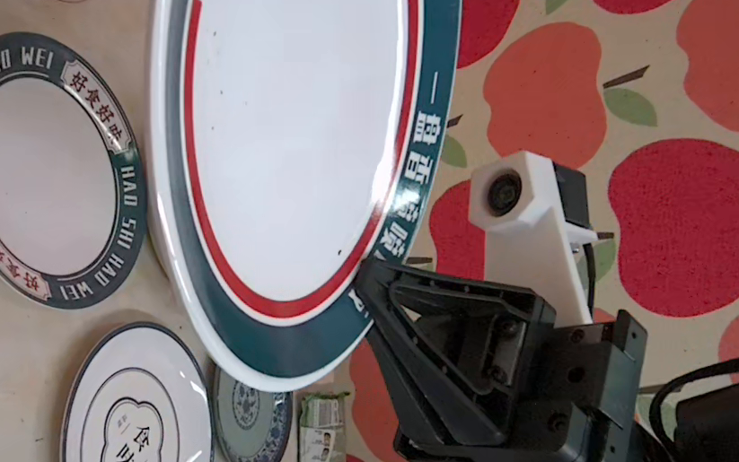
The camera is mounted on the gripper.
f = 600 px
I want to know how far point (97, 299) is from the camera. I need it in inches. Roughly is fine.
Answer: It's about 16 in away.
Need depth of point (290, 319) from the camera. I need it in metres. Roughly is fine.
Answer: It's about 0.21 m away.
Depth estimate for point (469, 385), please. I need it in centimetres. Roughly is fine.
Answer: Looks like 25 cm.
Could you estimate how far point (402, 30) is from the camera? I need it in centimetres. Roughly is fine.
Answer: About 25 cm.
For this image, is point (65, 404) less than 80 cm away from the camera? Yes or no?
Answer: Yes
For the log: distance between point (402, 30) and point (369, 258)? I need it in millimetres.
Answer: It comes to 82 mm.
